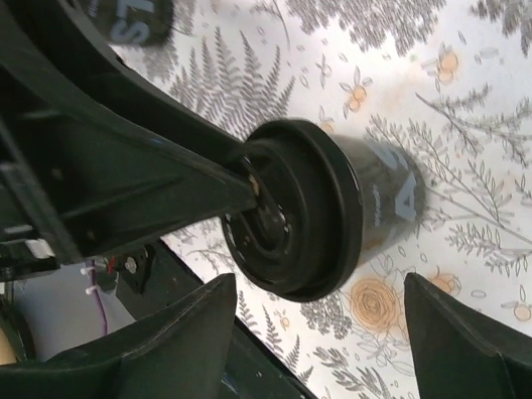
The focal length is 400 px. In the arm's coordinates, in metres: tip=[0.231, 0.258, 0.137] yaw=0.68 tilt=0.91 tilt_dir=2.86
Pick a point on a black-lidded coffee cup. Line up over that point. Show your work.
Black-lidded coffee cup: at (339, 197)
Spot straight below the gripper: (439, 237)
Gap right in the image ≈ -0.007 m
Gap up in the image ≈ 0.030 m
Image right, in the arm's axes = (cos(yaw), sin(yaw)) = (cos(0.68), sin(0.68)) = (0.778, 0.629)
Image up, in the arm's axes = (-sin(yaw), cos(yaw)) = (-0.629, 0.778)
Move = gap right * image right + gap up * image up = -0.007 * (0.778, 0.629) + 0.030 * (-0.629, 0.778) = (-0.024, 0.019) m
Target = tip + move = (0.231, 0.258) + (-0.024, 0.019) = (0.207, 0.277) m
Length of the move = sqrt((-0.024)^2 + 0.019^2) = 0.031 m
Lined up before moving (within 0.02 m)? 0.031 >= 0.02, so no
